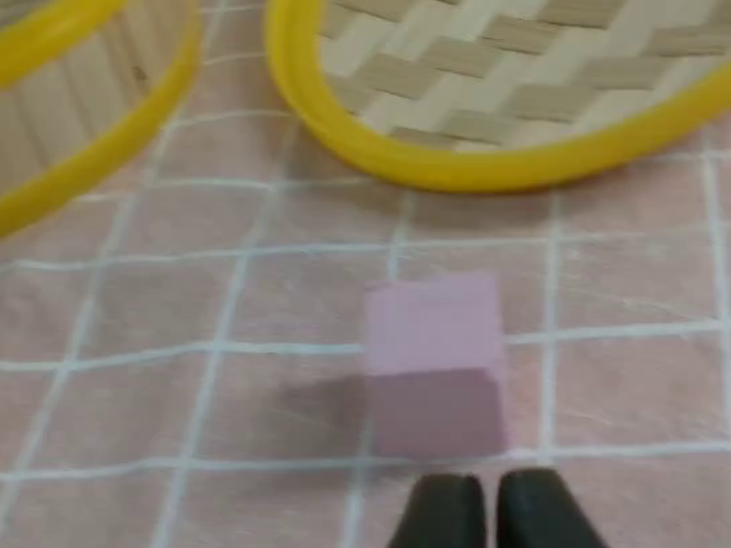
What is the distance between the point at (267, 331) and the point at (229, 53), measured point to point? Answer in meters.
0.162

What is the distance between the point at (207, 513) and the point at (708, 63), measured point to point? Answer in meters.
0.206

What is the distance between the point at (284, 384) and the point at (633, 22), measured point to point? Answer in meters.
0.179

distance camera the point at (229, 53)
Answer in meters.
0.482

